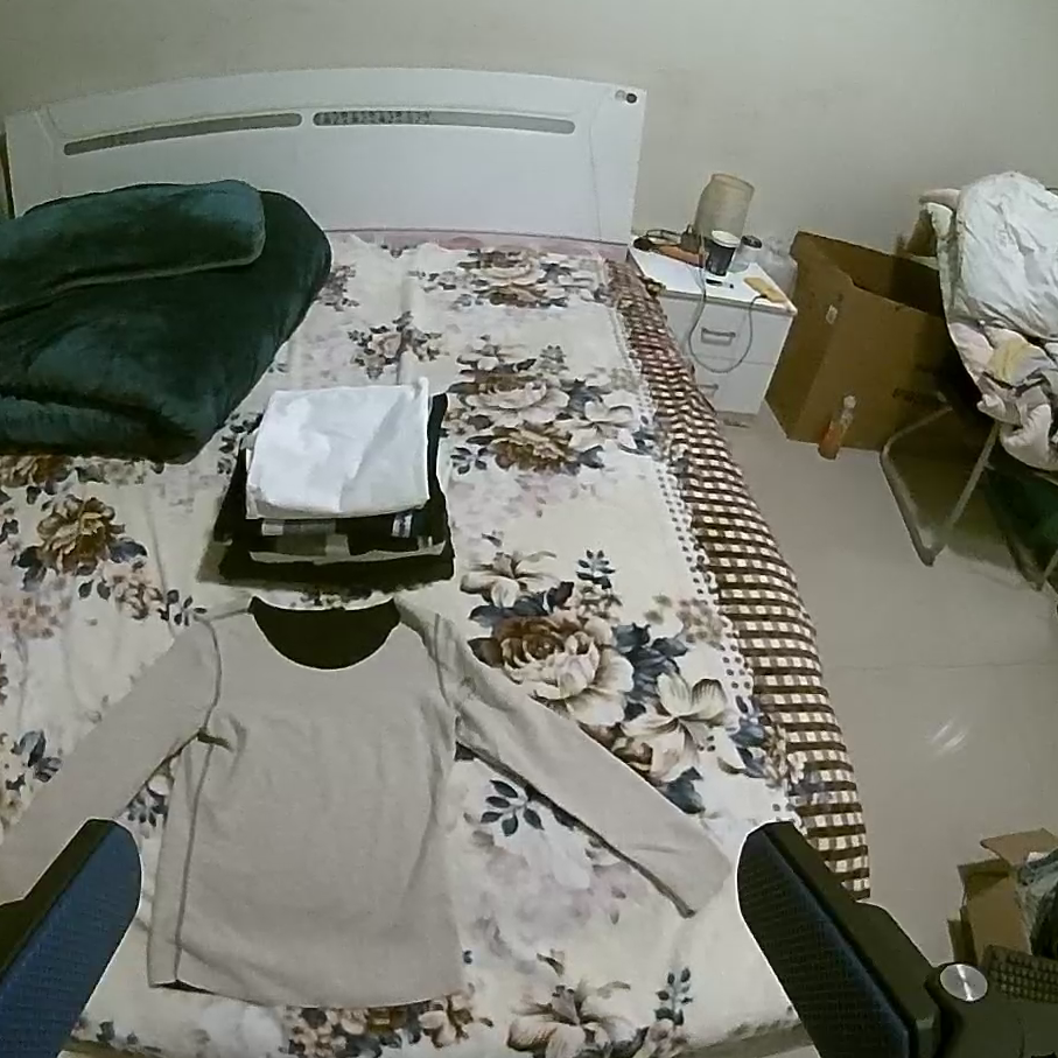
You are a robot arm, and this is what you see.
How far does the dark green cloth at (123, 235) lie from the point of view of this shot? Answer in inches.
42.9 inches
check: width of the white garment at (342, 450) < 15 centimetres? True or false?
false
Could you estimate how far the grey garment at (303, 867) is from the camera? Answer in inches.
26.9 inches
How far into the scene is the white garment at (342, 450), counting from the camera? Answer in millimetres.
838 millimetres
